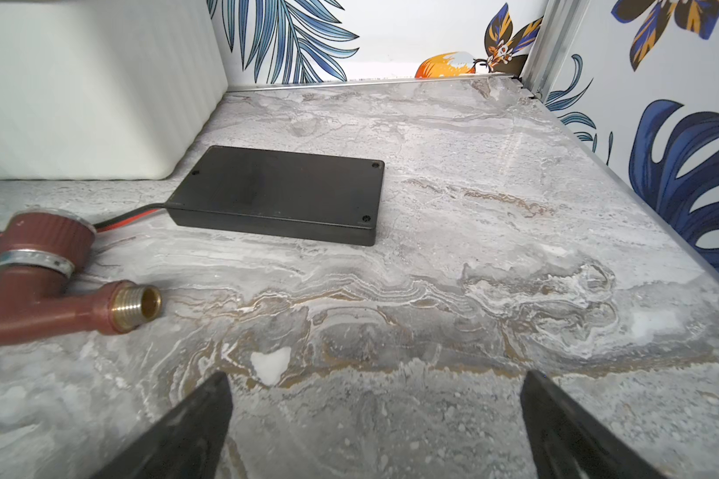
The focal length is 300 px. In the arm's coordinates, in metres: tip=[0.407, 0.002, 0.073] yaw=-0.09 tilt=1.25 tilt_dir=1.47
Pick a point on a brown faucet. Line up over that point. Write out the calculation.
Brown faucet: at (33, 318)
Spot straight below the gripper: (375, 437)
Gap right in the picture ≈ -0.177 m
Gap up in the picture ≈ 0.040 m
Picture right, in the arm's axes = (cos(yaw), sin(yaw)) = (cos(-0.09), sin(-0.09)) = (0.996, -0.090)
Picture up, in the arm's axes = (-sin(yaw), cos(yaw)) = (0.090, 0.996)
Move = gap right · picture right + gap up · picture up = -0.177 · (0.996, -0.090) + 0.040 · (0.090, 0.996) = (-0.173, 0.056) m
Target = tip + move = (0.407, 0.002) + (-0.173, 0.056) = (0.234, 0.058) m
Distance to move = √((-0.173)² + 0.056²) = 0.182 m
Lined up already (within 0.02 m)? 0.182 ≥ 0.02, so no
